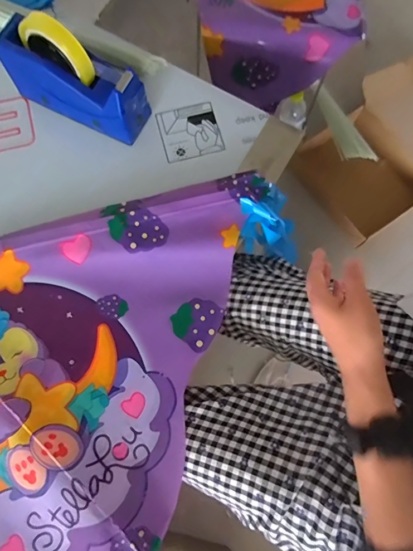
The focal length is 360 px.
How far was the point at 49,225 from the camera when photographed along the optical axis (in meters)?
0.525

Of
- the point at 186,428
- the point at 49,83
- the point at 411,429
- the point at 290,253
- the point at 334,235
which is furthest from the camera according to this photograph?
the point at 334,235

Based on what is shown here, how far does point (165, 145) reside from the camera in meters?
0.578

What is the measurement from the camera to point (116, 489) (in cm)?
44.1

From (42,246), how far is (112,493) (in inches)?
13.48

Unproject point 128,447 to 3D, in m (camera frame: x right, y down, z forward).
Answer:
(-0.103, 0.227, 0.462)

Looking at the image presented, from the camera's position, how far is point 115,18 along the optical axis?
1.253 metres

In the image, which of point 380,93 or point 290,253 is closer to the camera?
point 290,253

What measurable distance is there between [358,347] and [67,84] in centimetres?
50.4

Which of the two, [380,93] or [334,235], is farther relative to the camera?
[380,93]

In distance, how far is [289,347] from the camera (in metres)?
0.517

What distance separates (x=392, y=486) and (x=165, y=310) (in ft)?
1.070

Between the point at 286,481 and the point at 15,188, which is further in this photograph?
the point at 15,188

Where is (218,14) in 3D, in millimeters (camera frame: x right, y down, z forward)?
(23, -494, 700)

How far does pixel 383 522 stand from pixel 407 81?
1349 mm

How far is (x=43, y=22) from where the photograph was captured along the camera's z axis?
1.543 ft

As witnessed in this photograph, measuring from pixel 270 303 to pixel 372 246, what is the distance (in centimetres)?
63.3

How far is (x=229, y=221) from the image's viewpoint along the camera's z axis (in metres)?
0.526

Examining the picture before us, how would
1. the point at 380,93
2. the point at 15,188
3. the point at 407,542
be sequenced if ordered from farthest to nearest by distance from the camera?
the point at 380,93 > the point at 15,188 > the point at 407,542

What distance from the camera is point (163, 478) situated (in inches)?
17.79

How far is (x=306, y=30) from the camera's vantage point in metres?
0.685

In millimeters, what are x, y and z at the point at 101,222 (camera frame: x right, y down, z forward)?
(-151, -76, 519)

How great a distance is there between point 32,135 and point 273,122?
0.389m
